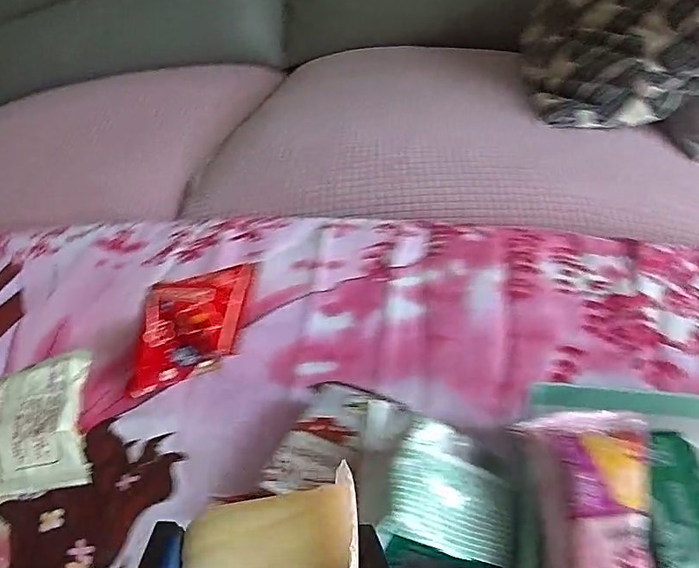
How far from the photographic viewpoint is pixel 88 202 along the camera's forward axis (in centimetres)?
50.3

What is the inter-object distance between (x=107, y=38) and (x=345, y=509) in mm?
1057

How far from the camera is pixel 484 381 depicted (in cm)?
26.8

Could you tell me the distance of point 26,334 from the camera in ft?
1.004

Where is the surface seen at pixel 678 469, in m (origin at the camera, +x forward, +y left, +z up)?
(0.189, -0.146, -0.069)

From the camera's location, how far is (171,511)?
0.697 ft

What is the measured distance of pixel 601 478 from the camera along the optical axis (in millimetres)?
166

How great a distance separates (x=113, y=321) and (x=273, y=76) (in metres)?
0.703

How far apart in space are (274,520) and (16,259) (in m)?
0.398

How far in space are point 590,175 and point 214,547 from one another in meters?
0.447

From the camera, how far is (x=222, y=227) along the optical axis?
405mm

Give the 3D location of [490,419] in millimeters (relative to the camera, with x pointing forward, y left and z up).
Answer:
(249, -70, -63)

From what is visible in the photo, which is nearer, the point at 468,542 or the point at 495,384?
the point at 468,542

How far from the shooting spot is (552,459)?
0.578 ft

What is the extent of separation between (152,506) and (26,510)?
0.070 metres

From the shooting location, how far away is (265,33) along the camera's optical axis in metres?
0.898

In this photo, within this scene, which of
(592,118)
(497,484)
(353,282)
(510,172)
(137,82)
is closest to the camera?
(497,484)

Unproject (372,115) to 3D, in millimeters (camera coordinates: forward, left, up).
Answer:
(546, -29, 178)

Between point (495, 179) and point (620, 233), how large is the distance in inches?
4.43

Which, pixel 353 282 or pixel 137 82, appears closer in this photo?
pixel 353 282

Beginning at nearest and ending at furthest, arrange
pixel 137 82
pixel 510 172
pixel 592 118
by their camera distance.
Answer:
pixel 510 172 → pixel 592 118 → pixel 137 82

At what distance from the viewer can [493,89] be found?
0.584 m

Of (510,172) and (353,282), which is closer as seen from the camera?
(353,282)
